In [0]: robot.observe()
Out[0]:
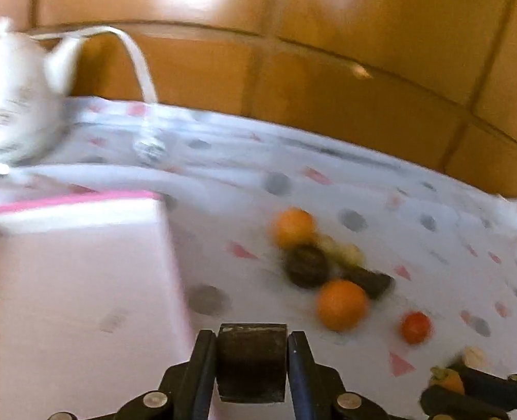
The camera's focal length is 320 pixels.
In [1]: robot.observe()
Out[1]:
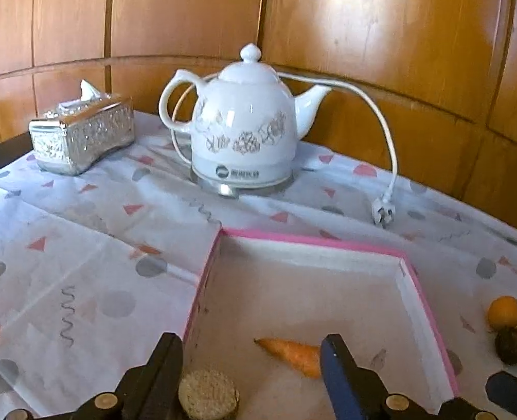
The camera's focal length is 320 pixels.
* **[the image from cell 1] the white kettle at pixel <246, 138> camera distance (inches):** 14.8
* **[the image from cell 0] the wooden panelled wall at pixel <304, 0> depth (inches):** 15.1
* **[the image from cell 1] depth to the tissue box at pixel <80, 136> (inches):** 16.9
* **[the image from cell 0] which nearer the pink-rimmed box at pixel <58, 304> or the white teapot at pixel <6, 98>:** pink-rimmed box
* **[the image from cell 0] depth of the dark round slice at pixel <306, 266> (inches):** 10.2
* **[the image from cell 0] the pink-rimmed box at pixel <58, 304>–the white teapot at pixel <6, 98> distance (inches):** 10.2
